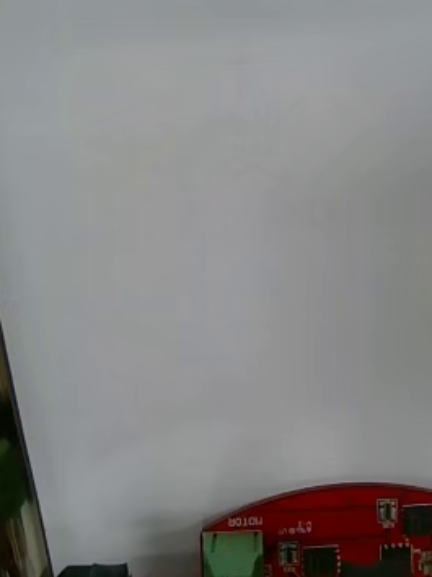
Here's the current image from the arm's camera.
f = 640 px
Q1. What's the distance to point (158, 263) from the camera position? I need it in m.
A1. approximately 0.104 m

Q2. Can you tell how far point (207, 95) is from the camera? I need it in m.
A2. approximately 0.097 m

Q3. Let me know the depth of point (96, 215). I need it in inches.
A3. approximately 4.0 in

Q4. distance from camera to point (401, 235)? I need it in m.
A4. approximately 0.102 m

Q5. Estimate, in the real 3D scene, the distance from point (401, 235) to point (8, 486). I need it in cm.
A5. approximately 7.9 cm

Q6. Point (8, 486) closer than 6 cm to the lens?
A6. nope

